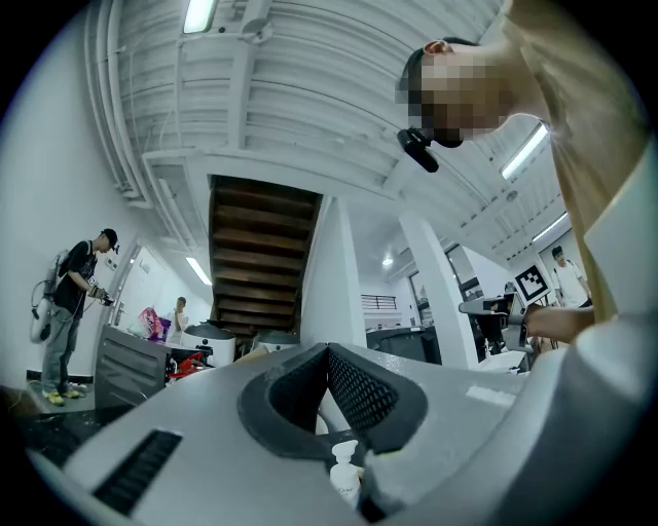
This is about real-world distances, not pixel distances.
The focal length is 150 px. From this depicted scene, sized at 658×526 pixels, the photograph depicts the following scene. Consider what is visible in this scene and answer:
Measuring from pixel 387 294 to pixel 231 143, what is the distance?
27.672ft

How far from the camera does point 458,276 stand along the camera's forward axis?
19.660 ft

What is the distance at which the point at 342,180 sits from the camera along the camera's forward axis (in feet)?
4.827

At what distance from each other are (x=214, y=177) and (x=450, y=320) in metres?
2.747

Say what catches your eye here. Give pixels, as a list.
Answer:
- pump bottle (344,474)

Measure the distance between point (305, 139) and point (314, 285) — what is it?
1751 mm

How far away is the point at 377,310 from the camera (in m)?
7.397

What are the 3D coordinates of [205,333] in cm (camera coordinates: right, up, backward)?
(-115.5, -64.0, -113.5)

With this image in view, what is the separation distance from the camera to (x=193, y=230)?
2022 millimetres

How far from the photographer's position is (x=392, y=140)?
4.295ft

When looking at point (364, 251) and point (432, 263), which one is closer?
point (432, 263)

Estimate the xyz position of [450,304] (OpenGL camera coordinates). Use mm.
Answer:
(1031, -349, -1121)

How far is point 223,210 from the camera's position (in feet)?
5.252

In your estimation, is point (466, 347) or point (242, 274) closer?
point (466, 347)

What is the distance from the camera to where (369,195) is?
64.30 inches

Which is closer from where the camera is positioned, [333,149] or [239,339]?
[333,149]

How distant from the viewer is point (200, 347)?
1.038 meters

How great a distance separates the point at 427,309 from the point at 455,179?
6594mm
